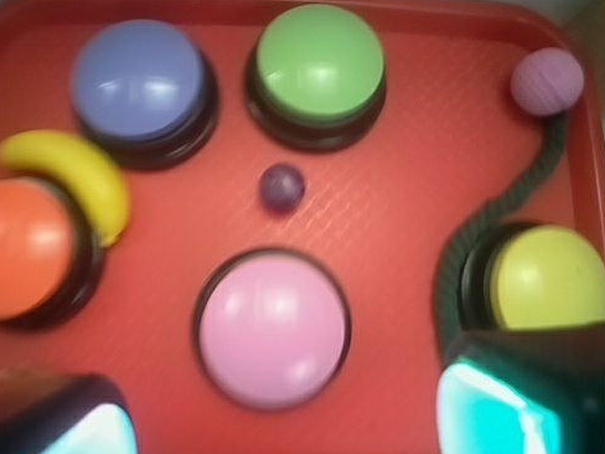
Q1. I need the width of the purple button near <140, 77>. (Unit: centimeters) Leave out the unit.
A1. 8.6

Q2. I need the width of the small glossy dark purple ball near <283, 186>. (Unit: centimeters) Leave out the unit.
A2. 2.5

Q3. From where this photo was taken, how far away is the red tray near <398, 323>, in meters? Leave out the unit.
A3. 0.238

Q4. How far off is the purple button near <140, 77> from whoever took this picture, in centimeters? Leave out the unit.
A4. 22.0

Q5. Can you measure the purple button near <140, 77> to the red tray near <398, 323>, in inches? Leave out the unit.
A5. 7.9

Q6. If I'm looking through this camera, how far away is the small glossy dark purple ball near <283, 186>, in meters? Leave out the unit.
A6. 0.226

